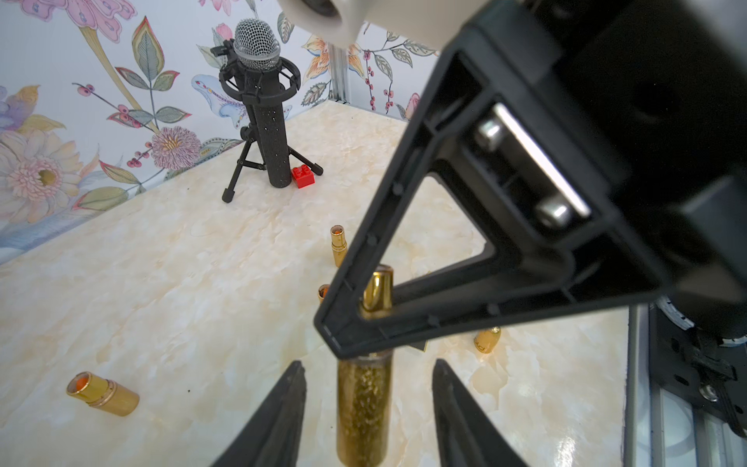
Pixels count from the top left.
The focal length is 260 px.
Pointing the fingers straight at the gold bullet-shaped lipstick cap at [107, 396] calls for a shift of 0.223 m to the left and 0.132 m down.
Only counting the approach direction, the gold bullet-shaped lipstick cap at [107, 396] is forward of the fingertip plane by 0.075 m.
